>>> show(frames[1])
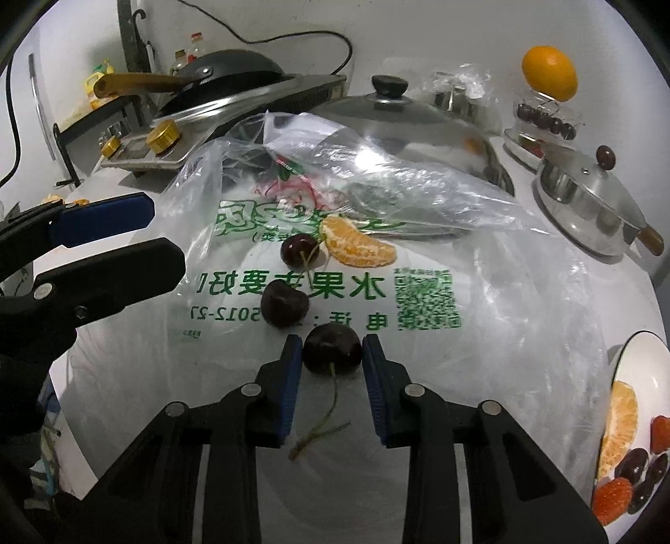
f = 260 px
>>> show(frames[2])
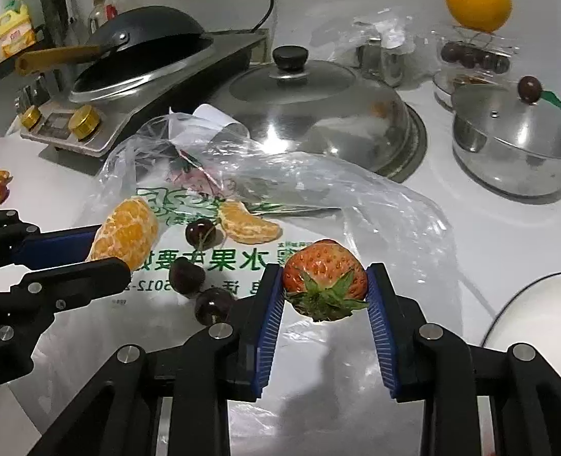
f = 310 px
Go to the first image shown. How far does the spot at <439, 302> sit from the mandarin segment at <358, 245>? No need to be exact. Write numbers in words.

seven centimetres

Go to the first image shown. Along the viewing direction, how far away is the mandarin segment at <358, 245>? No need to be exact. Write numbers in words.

seventeen centimetres

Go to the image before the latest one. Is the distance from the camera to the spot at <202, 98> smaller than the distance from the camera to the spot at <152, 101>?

yes

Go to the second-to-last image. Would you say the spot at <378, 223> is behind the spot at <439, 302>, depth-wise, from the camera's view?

yes

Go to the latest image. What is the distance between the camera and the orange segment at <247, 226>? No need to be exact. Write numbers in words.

twenty-five centimetres

